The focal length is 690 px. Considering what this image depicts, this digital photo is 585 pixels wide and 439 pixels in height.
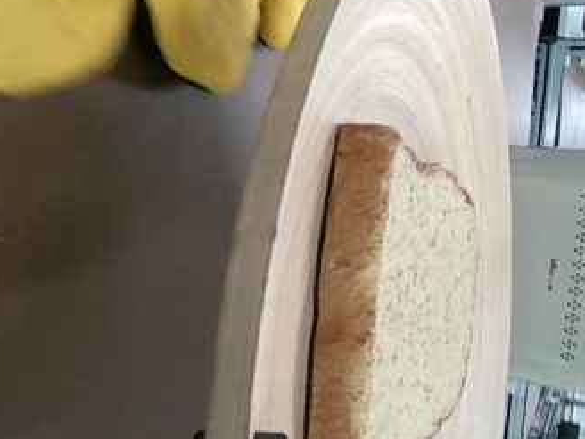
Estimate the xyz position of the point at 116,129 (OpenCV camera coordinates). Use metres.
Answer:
(-0.064, -0.033, 0.251)

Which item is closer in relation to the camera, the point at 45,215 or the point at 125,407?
the point at 45,215

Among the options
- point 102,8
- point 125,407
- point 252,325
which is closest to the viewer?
point 252,325

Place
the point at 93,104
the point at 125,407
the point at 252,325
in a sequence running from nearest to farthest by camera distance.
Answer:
the point at 252,325
the point at 93,104
the point at 125,407

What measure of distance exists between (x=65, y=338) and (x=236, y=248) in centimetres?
13.8

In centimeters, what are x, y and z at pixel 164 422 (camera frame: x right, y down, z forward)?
(-5.6, 8.8, 29.8)

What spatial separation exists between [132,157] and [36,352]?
0.260ft

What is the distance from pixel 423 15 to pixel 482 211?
0.368 feet

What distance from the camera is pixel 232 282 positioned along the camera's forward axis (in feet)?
0.395

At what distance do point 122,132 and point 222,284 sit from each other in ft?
0.339

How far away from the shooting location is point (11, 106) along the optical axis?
0.674 ft

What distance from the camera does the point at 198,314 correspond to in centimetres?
31.4

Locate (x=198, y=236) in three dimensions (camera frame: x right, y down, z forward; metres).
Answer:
(-0.042, 0.008, 0.307)

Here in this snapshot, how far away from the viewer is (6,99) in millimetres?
204

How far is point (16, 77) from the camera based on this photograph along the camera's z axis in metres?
0.189

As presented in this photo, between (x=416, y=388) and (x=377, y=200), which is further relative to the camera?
(x=416, y=388)

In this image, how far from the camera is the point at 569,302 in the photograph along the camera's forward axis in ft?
2.123

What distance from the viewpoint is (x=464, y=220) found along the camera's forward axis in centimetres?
25.5

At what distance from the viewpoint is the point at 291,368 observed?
0.178 m

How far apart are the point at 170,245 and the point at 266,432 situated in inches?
5.29

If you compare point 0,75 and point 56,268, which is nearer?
point 0,75

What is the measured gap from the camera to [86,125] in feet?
0.773

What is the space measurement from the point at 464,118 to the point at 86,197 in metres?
0.149
